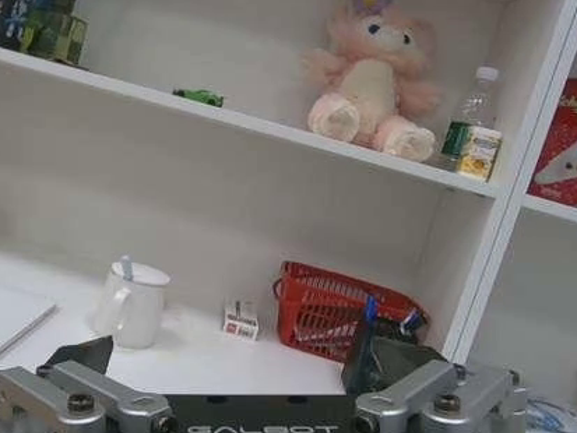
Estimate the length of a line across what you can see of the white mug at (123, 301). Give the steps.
Actual span ≈ 8.9 cm
Endpoints: (101, 293), (162, 317)
Span in the image = sqrt((162 - 101)^2 + (317 - 293)^2) = 66 px
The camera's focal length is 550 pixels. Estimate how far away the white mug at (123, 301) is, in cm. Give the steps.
Depth = focal length * actual span / span in the image = 550 * 8.9 / 66 = 74.2 cm
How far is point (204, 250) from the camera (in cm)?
107.3
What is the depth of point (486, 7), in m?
0.969
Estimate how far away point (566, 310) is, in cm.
102.7
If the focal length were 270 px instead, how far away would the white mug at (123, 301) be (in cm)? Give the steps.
Depth = focal length * actual span / span in the image = 270 * 8.9 / 66 = 36.4 cm
